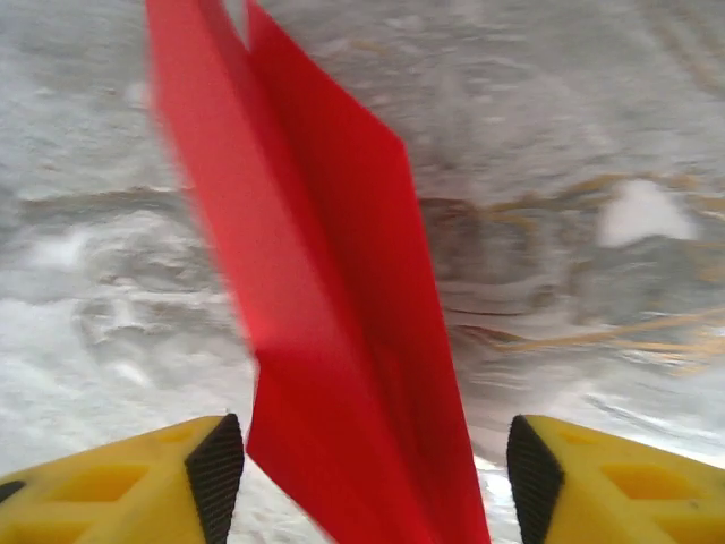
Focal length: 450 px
What's the distance to the surface at x=697, y=475 from the camera position?
=> 2.5 inches
distance camera the surface at x=646, y=359
=> 4.8 inches
how far away is the surface at x=438, y=495 from the camera in this shot
=> 5.8 inches
Looking at this photo, what's the depth of the surface at x=459, y=316?
=> 5.5 inches
